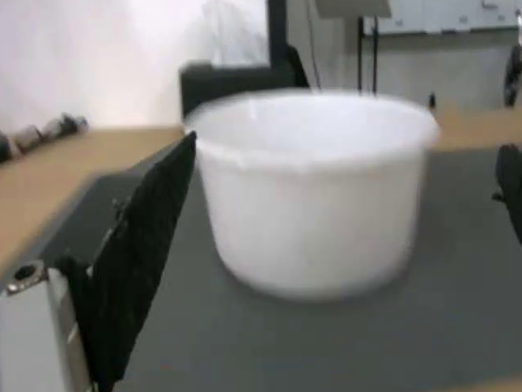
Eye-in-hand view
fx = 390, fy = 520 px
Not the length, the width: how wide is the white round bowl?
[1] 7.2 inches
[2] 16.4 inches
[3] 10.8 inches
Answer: [1] 7.2 inches
